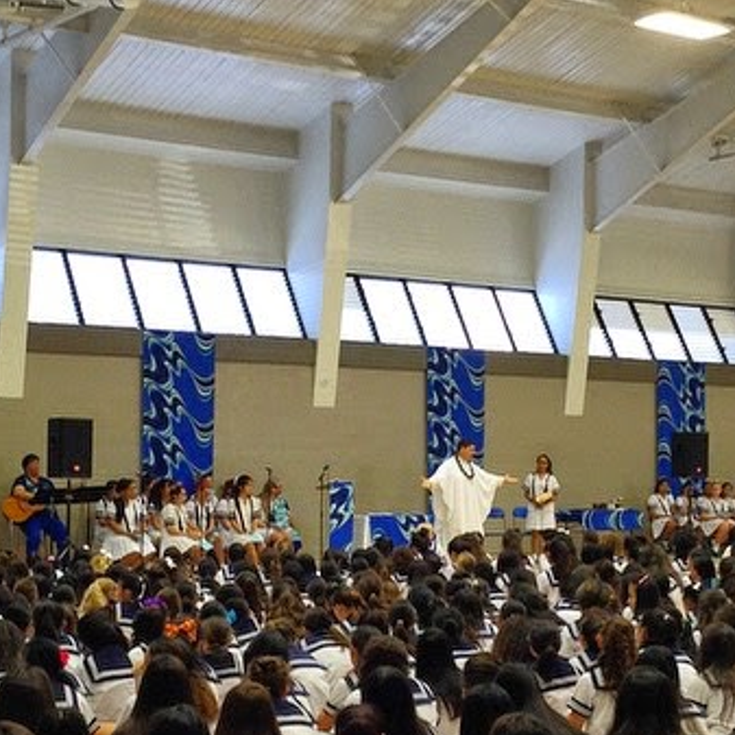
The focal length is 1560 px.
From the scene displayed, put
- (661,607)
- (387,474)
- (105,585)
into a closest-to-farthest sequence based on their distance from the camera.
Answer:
(661,607), (105,585), (387,474)

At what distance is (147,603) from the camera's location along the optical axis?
9.36 metres

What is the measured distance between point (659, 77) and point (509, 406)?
4.88m

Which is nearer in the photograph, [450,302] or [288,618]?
[288,618]

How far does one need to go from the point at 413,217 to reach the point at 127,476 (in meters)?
5.82

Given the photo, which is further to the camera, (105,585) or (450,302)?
(450,302)

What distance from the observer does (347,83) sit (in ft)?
62.4

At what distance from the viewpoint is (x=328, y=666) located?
25.2ft

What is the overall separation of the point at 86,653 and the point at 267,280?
43.8 feet

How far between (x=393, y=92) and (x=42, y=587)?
397 inches

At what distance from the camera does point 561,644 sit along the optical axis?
793cm

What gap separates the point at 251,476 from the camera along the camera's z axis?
1956 centimetres

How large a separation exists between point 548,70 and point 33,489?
26.7 ft

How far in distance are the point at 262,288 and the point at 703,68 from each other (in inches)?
248

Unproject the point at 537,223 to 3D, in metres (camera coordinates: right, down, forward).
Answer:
(2.46, -2.07, 22.62)

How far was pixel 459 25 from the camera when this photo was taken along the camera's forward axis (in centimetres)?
1764

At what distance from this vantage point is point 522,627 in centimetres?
742

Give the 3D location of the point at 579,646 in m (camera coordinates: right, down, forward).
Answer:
(1.17, 1.55, 8.55)

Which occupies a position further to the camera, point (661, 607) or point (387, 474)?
point (387, 474)

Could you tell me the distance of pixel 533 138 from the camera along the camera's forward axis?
70.1ft

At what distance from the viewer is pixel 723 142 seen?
21245 mm

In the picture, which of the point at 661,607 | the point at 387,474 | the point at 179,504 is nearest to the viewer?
the point at 661,607

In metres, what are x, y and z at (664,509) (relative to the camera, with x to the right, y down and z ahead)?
(4.17, 1.99, 21.78)
